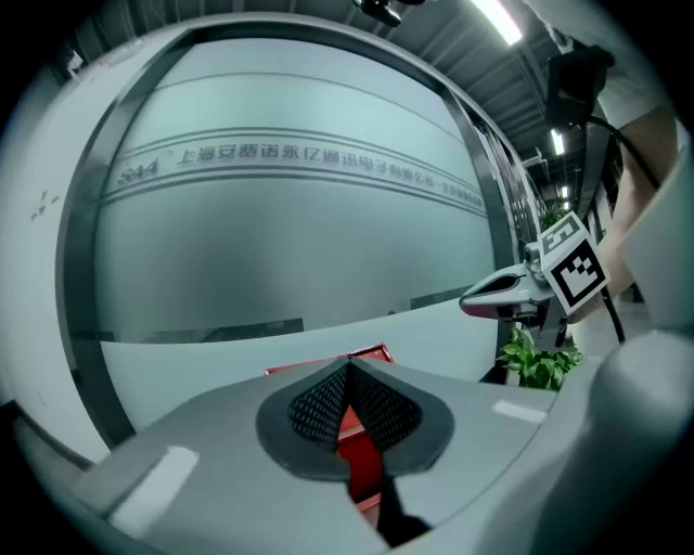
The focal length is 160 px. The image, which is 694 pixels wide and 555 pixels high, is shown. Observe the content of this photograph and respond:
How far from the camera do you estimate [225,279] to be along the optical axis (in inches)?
14.23

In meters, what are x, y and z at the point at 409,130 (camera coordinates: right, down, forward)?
(0.313, -0.733, 0.627)

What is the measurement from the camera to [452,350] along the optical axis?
65.8cm

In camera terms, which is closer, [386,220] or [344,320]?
[344,320]

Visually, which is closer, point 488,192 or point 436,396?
point 436,396

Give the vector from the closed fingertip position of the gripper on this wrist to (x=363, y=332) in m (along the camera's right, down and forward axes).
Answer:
(0.046, 0.122, 0.388)

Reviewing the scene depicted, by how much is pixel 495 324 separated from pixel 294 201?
1.303 m

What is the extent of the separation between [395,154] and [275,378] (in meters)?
0.794

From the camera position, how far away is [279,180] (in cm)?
41.4

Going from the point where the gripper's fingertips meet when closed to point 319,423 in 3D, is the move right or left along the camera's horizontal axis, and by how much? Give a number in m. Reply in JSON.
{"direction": "left", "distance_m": 0.022}

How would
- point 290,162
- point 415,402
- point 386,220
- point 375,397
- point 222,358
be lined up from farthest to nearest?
point 386,220 > point 290,162 > point 222,358 > point 375,397 > point 415,402

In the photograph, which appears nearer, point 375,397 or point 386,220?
point 375,397

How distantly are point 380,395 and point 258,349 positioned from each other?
42.4cm

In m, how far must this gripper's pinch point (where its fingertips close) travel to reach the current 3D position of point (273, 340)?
0.374

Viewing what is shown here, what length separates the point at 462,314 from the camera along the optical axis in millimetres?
685

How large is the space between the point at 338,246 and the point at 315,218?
107mm

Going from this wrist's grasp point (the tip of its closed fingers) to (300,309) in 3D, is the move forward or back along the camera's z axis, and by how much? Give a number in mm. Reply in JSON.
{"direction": "forward", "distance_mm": 322}

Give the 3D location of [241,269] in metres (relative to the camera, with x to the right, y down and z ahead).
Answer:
(-0.270, -0.019, 0.377)

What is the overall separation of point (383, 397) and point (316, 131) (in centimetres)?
69.7

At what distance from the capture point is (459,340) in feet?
2.220

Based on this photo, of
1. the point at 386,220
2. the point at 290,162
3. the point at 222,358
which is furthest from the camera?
the point at 386,220

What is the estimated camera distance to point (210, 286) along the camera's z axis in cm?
34.7

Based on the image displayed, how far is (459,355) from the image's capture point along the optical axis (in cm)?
67.8

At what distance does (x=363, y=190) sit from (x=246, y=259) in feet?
1.384

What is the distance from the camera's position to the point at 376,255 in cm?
52.1

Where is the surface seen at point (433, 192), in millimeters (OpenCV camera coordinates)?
(392, -384, 645)

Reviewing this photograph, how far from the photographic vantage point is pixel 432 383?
63 mm
